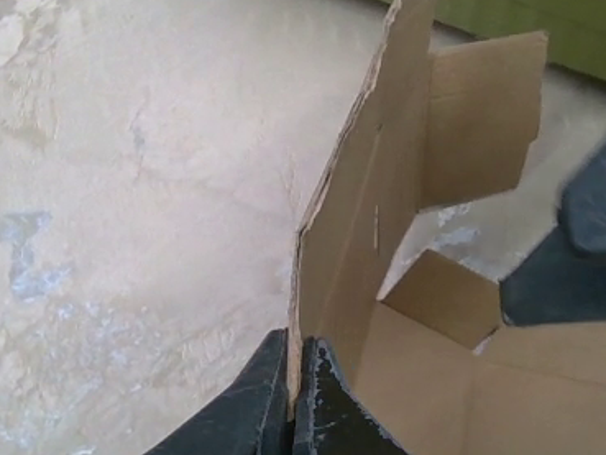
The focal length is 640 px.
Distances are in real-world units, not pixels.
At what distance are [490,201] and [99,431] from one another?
0.236 metres

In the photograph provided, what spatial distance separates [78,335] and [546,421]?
237 mm

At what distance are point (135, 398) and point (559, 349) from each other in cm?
21.1

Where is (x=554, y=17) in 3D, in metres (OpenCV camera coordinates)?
(0.131, -0.109, 0.328)

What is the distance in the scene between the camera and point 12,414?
321 mm

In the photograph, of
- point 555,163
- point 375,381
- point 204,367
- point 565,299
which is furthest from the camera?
point 555,163

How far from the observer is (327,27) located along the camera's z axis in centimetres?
40.9

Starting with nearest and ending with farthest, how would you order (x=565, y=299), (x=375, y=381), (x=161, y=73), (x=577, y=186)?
(x=577, y=186), (x=565, y=299), (x=375, y=381), (x=161, y=73)

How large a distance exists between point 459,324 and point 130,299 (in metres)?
0.171

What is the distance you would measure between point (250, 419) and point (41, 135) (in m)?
0.341

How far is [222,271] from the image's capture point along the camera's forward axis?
34.5cm

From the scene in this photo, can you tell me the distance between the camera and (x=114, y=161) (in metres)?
0.378

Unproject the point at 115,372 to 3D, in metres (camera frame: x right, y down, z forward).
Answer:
(-0.094, 0.073, 0.326)

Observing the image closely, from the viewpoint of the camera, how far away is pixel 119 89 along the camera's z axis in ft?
1.309

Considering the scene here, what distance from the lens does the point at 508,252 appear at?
0.339m

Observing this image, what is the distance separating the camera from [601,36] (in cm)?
32.4

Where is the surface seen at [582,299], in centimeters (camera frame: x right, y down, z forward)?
(7.8, 2.0, 17.4)

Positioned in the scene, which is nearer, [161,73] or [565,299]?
[565,299]

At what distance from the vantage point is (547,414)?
0.962 ft

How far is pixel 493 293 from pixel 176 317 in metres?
0.162

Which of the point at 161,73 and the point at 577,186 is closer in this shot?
the point at 577,186

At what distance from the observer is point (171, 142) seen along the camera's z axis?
1.250ft
